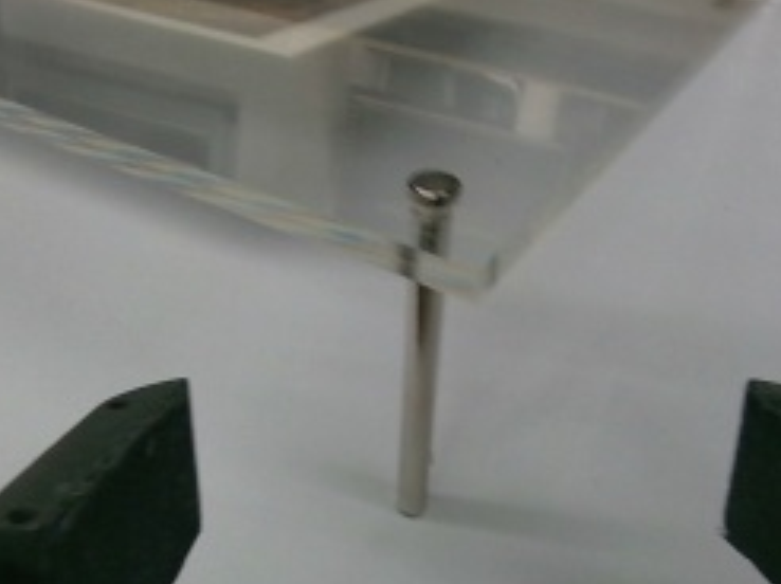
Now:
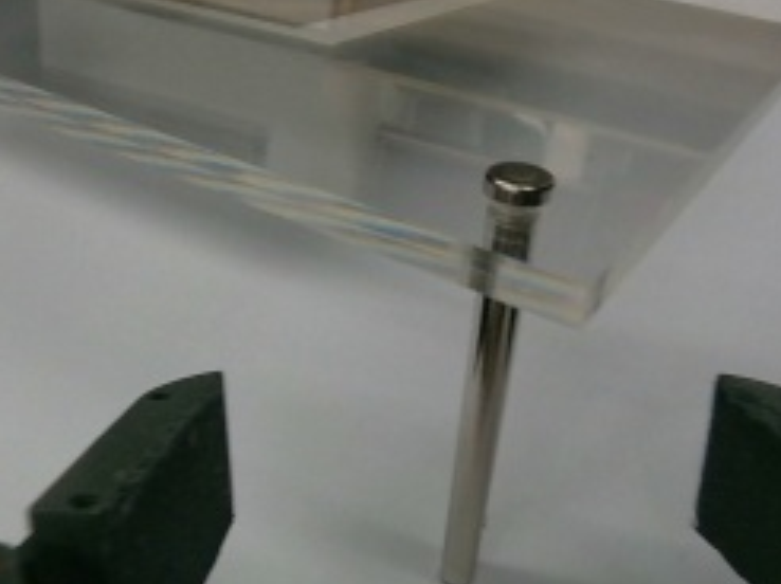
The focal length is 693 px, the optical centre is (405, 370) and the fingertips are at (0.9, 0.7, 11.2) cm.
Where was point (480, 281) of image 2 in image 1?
[407, 269]
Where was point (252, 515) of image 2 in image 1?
[222, 466]
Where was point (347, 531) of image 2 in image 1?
[309, 468]
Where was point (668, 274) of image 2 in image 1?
[598, 241]
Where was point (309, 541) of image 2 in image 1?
[280, 481]
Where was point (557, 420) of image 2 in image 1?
[498, 371]
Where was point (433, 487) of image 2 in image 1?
[389, 432]
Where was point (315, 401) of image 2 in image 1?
[286, 366]
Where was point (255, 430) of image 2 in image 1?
[233, 394]
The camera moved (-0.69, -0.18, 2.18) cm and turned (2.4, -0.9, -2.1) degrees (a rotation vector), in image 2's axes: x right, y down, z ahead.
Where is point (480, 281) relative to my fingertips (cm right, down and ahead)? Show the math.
Match in image 1: (407, 269)
Lens distortion: small
With the camera's turn undone = (407, 269) rotated by (-2.4, 0.9, 2.1) degrees = (421, 299)
Shift in x = 421 - 480 = -59 px
Pixels from centre = 421 - 405 = 16 px
Depth = (focal length · move right - pixels from centre · move ahead) / shift = (693 · (-0.69) - 16 · 2.18) / (-59) = (-478.17 - 34.88) / (-59) = -513.05 / (-59) = 8.7 cm
Right of the camera = (x - centre x) · depth / focal length = (480 - 405) · 8.7 / 693 = 0.9 cm
Down from the camera = (y - centre y) · depth / focal length = (281 - 370) · 8.7 / 693 = -1.1 cm
From the fingertips = (right, down, depth) - fingertips = (0.9, -1.1, 8.7) - (0.9, 0.7, 11.2) = (0.0, -1.8, -2.5) cm
Between the fingers? no
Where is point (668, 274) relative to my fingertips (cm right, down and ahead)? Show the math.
Match in image 1: (598, 241)
Lens distortion: small
With the camera's turn undone = (598, 241) rotated by (-2.4, 0.9, 2.1) degrees = (613, 278)
Shift in x = 613 - 668 = -55 px
Pixels from centre = 613 - 405 = 208 px
Depth = (focal length · move right - pixels from centre · move ahead) / shift = (693 · (-0.69) - 208 · 2.18) / (-55) = (-478.17 - 453.44) / (-55) = -931.61 / (-55) = 16.9 cm
Right of the camera = (x - centre x) · depth / focal length = (668 - 405) · 16.9 / 693 = 6.4 cm
Down from the camera = (y - centre y) · depth / focal length = (274 - 370) · 16.9 / 693 = -2.3 cm
From the fingertips = (right, down, depth) - fingertips = (6.4, -2.3, 16.9) - (0.9, 0.7, 11.2) = (5.5, -3.0, 5.7) cm
Between the fingers? no
